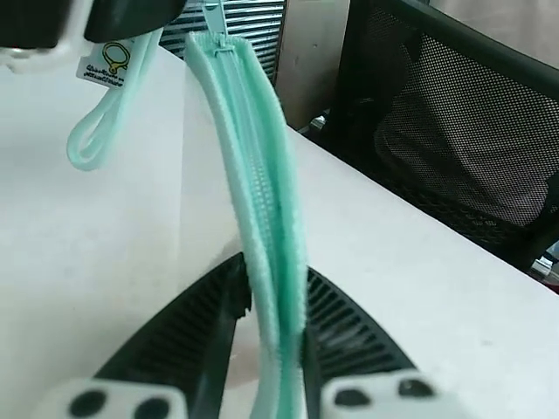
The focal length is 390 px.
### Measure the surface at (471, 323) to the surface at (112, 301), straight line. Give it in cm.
27.7 centimeters

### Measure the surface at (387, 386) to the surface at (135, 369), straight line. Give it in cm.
5.0 centimeters

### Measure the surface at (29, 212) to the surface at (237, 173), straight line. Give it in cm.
24.0 centimeters

